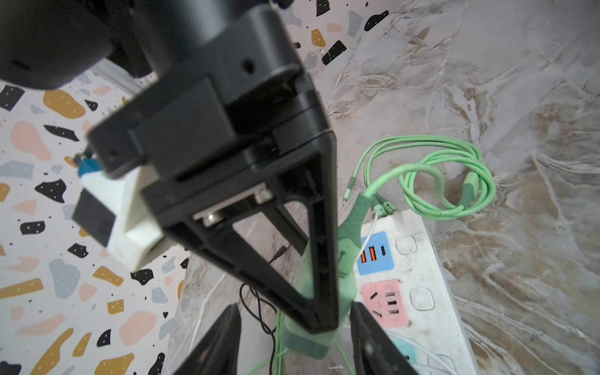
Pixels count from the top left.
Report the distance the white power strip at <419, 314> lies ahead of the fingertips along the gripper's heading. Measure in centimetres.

Approximately 4.4 centimetres

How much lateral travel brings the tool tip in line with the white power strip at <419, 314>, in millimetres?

Right: 96 millimetres

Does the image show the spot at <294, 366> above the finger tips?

No

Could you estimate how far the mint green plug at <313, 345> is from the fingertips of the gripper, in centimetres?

Approximately 2.0 centimetres

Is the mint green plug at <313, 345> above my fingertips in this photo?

No

